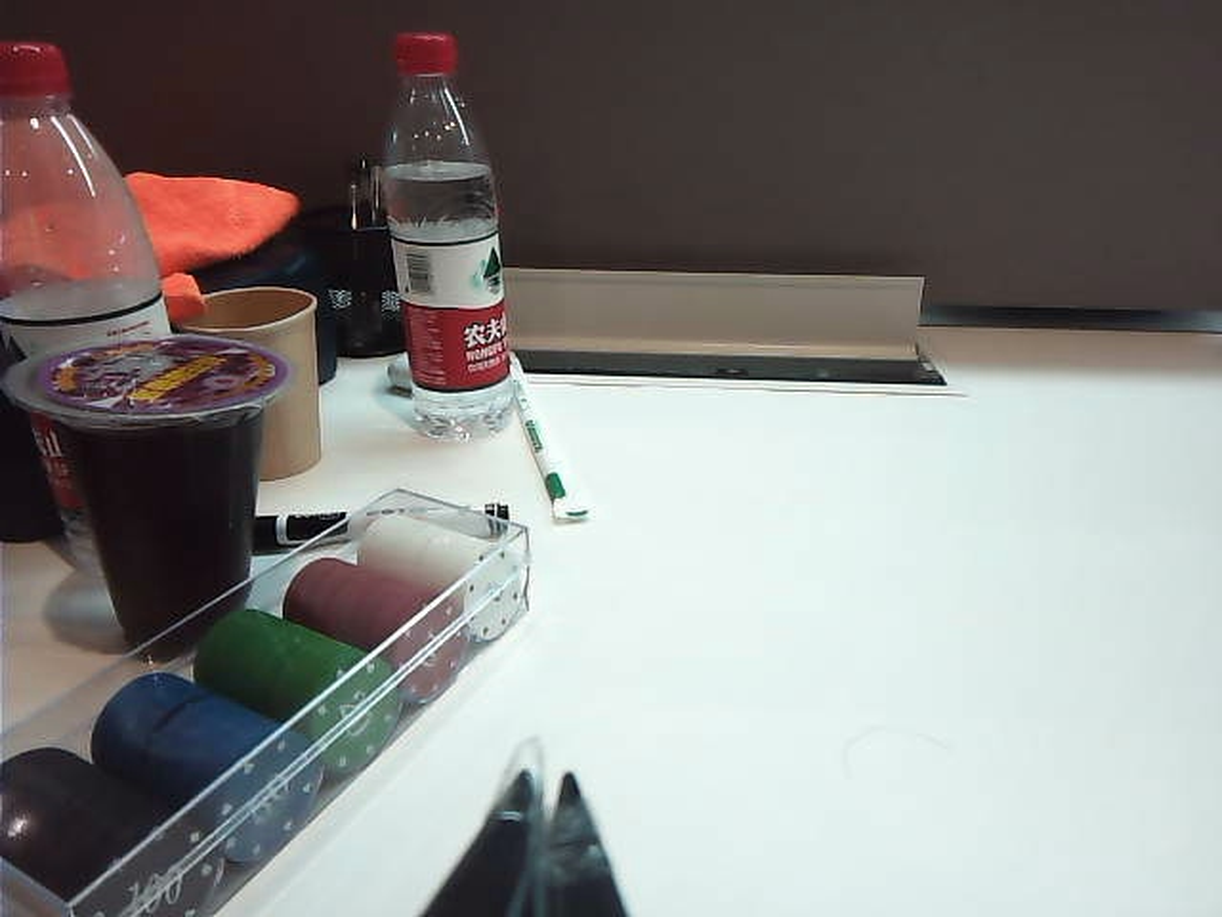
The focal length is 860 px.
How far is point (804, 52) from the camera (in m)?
0.65
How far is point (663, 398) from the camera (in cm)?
61.6
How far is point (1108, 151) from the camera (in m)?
0.67
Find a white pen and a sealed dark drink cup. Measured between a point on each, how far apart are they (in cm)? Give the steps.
White pen: at (543, 449), depth ≈ 52.7 cm
Sealed dark drink cup: at (165, 478), depth ≈ 31.8 cm
Difference across the image ≈ 11.8 cm
Depth difference = 52.7 - 31.8 = 20.9 cm
Total distance = √(difference across the image² + depth difference²) = √(11.8² + 20.9²) = 24.0 cm
